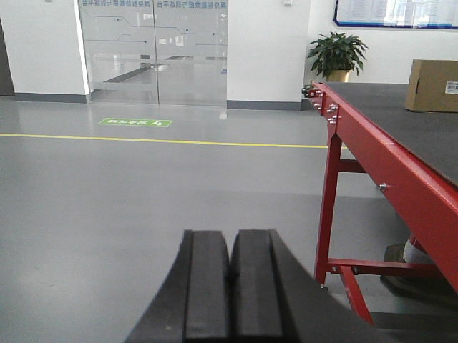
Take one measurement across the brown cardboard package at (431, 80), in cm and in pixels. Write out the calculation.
True size ≈ 14.3 cm
Edges: (431, 111), (432, 60)
Size in the image = √((432 − 431)² + (111 − 60)²) = 51 px
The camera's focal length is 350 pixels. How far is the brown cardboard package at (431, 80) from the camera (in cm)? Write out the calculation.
Distance from the camera = focal length × true size ÷ size in the image = 350 × 14.3 ÷ 51 = 98.1 cm
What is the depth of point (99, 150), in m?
2.907
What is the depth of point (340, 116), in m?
1.039
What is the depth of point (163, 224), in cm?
183.9
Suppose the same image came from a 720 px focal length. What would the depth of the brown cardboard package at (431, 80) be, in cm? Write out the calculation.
Distance from the camera = focal length × true size ÷ size in the image = 720 × 14.3 ÷ 51 = 201.9 cm
